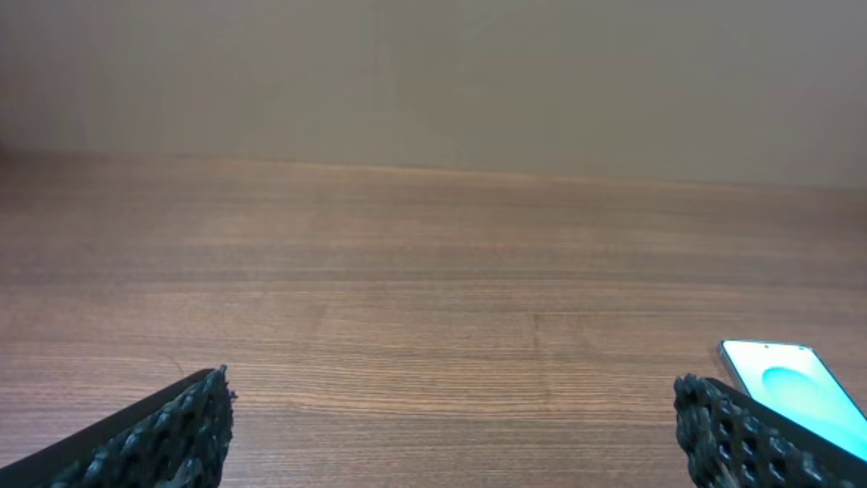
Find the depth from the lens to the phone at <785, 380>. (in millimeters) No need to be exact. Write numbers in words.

Three hundred thirty-three millimetres

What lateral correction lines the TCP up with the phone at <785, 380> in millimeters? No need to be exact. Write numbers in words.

Right: two hundred twenty-five millimetres

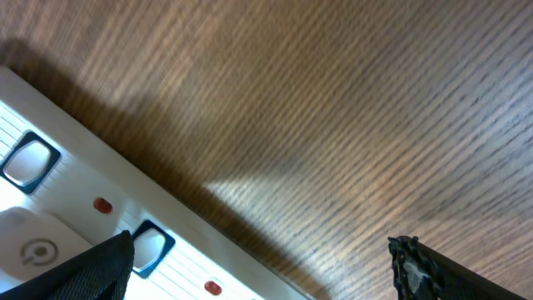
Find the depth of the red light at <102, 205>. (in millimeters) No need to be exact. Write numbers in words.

One hundred four millimetres

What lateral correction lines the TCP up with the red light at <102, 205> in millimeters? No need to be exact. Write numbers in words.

Left: sixty-two millimetres

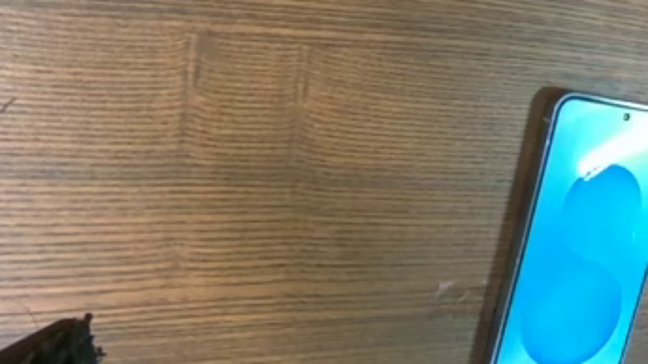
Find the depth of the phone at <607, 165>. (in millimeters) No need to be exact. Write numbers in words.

Two hundred fifty-three millimetres

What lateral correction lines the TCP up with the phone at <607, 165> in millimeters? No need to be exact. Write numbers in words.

Right: ninety millimetres

